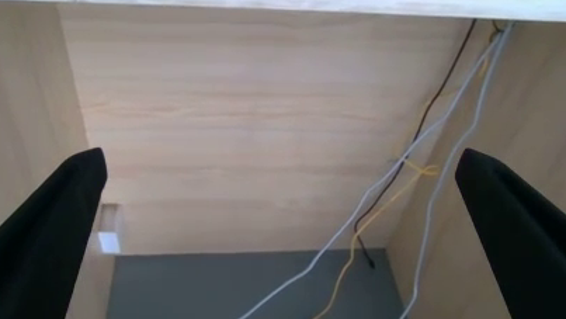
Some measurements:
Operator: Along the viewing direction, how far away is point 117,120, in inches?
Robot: 34in
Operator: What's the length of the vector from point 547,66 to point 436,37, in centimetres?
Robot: 18cm
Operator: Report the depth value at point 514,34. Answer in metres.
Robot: 0.80m
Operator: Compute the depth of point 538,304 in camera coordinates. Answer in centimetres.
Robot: 10cm
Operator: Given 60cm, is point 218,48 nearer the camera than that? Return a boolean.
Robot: false
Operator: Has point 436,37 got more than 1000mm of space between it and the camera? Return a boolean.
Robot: false
